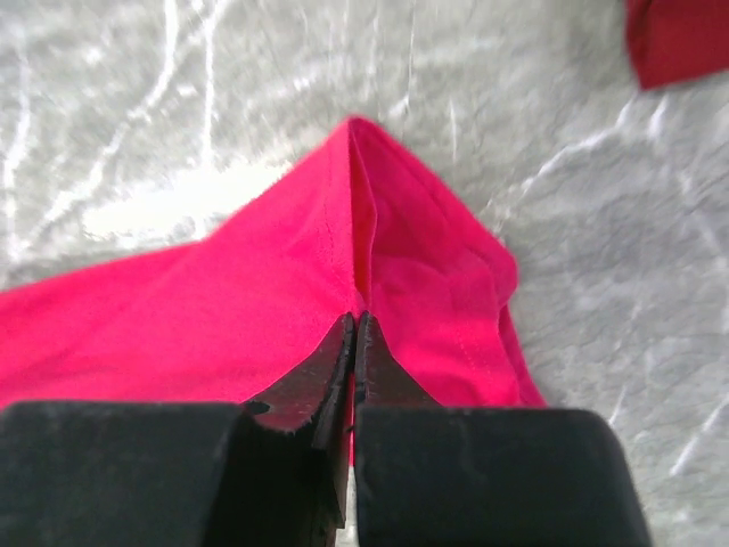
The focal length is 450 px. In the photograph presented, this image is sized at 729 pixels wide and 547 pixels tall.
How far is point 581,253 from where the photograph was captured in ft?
0.730

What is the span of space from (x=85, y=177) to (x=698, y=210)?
31.1 cm

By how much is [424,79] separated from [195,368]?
186 mm

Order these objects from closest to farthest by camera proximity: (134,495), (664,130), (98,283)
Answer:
(134,495) < (664,130) < (98,283)

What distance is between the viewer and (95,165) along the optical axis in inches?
9.12

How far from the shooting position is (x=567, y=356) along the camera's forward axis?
0.232 metres

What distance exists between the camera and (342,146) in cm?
20.4

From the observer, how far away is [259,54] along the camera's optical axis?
0.217 m

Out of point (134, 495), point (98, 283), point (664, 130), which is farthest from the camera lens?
point (98, 283)

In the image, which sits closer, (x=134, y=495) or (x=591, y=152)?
(x=134, y=495)

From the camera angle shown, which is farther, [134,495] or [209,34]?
[209,34]

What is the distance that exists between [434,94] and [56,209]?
207 millimetres

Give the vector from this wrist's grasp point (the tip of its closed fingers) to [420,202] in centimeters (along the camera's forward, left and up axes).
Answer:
(6.3, -2.8, 5.1)

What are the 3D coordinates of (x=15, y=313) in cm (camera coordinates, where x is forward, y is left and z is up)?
(23.2, 18.8, -2.2)

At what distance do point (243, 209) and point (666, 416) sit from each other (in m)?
0.246

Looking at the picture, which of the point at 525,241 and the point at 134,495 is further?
the point at 525,241

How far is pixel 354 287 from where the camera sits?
0.196 metres

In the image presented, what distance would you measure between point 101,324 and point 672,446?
0.310 metres

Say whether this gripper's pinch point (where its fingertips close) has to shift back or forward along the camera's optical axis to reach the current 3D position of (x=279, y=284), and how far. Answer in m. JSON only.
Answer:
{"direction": "forward", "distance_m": 0.071}

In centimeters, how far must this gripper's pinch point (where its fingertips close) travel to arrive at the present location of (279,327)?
8.7

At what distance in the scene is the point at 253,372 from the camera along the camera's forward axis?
232mm

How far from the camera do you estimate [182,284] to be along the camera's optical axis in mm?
227

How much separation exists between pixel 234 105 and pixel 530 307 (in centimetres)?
18.1

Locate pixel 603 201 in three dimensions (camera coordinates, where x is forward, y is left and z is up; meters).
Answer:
(0.217, -0.112, 0.035)

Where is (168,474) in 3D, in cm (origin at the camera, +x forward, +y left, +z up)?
(3.0, 1.4, -1.4)

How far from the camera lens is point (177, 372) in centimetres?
23.4

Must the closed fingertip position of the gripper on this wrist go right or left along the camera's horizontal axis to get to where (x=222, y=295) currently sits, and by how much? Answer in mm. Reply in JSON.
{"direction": "left", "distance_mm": 71}
